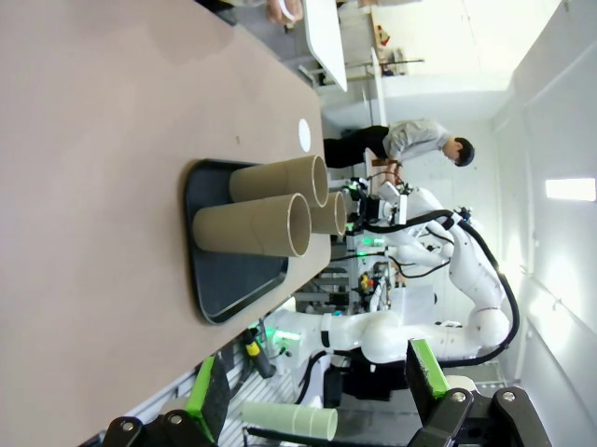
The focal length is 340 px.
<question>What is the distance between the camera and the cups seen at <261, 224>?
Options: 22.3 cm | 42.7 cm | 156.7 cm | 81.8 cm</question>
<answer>42.7 cm</answer>
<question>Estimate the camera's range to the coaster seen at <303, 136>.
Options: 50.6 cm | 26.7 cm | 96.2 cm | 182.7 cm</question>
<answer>96.2 cm</answer>
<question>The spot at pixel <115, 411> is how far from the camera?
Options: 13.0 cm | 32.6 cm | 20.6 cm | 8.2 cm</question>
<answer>32.6 cm</answer>
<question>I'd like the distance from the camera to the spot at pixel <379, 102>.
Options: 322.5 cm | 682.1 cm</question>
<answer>322.5 cm</answer>
